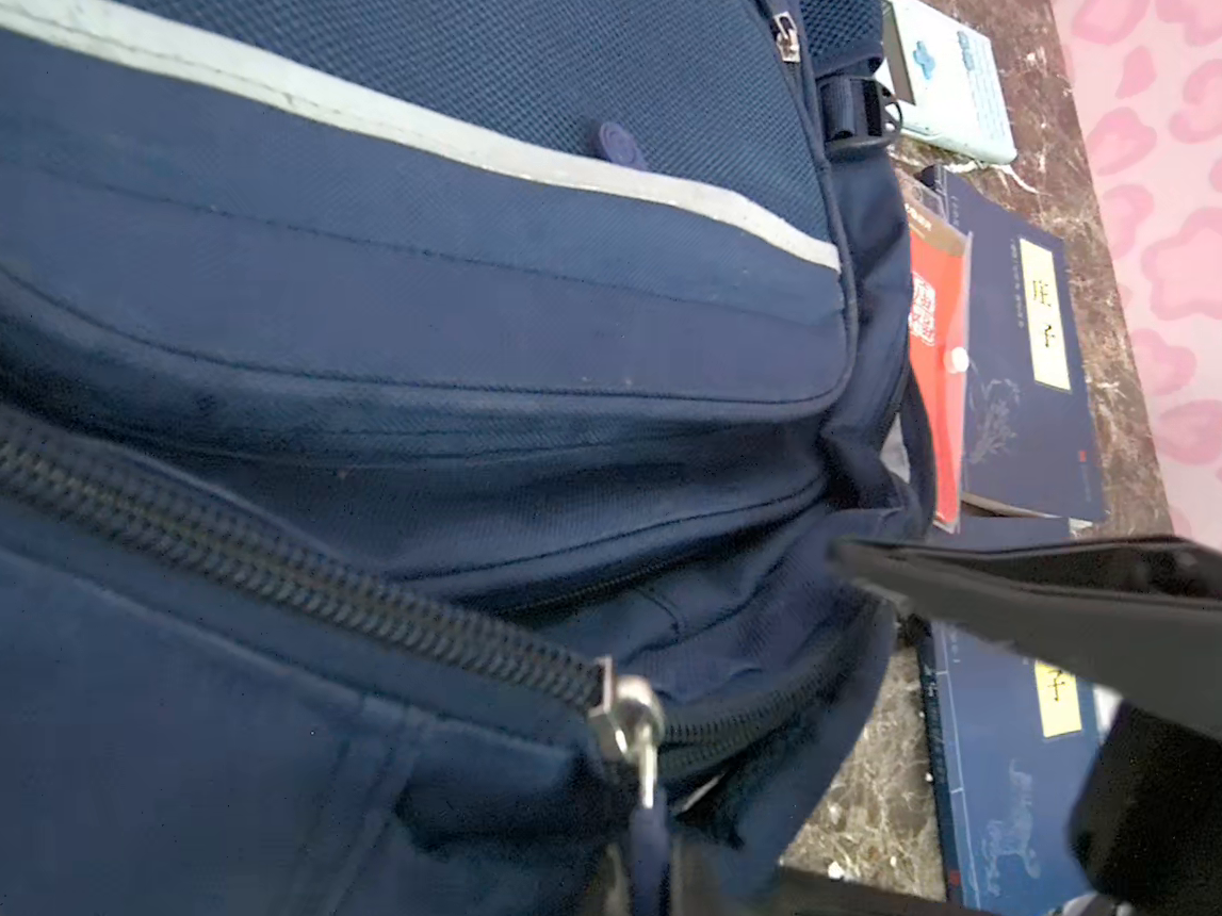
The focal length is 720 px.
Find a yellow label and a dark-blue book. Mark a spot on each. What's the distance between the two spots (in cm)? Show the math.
Yellow label: at (1042, 279), depth ≈ 47.3 cm
Dark-blue book: at (1035, 465), depth ≈ 42.0 cm
Gap in the image plane ≈ 12.1 cm
Depth gap = 47.3 - 42.0 = 5.3 cm
Distance = √(gap in the image plane² + depth gap²) = √(12.1² + 5.3²) = 13.2 cm
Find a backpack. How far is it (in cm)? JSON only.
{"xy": [281, 261], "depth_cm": 10.7}
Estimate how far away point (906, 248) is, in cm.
26.6
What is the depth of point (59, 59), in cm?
9.3
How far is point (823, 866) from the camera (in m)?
0.28
